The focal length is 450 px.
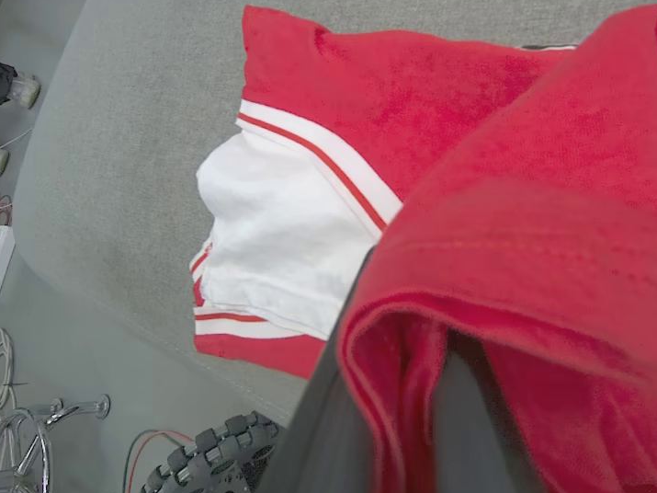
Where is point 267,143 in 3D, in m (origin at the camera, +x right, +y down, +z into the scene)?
(-0.033, -0.056, 0.248)

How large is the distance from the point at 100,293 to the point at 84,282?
0.096 feet

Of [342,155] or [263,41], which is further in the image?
[263,41]

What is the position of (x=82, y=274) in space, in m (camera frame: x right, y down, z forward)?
(-0.206, 0.023, 0.408)

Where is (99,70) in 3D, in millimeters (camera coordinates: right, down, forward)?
(-224, -174, 459)

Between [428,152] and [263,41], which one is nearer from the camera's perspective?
[428,152]

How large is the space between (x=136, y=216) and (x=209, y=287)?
0.426 feet

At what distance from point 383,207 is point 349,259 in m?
0.030

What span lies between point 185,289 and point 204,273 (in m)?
0.043

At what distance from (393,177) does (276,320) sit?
9.8 cm

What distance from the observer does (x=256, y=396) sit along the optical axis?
25.5 centimetres

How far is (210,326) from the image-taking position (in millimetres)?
278

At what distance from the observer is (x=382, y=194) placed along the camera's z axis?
0.640 feet

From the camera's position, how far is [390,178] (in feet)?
0.642

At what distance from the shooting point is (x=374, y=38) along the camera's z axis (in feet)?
0.675

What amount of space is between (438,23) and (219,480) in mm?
502

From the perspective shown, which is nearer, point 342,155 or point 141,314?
point 342,155

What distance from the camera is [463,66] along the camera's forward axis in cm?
17.8

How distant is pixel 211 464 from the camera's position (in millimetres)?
524

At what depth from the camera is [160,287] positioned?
0.330 metres

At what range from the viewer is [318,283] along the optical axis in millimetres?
220

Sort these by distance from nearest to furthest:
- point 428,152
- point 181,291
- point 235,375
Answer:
point 428,152
point 235,375
point 181,291

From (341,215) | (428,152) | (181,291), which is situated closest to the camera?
(428,152)
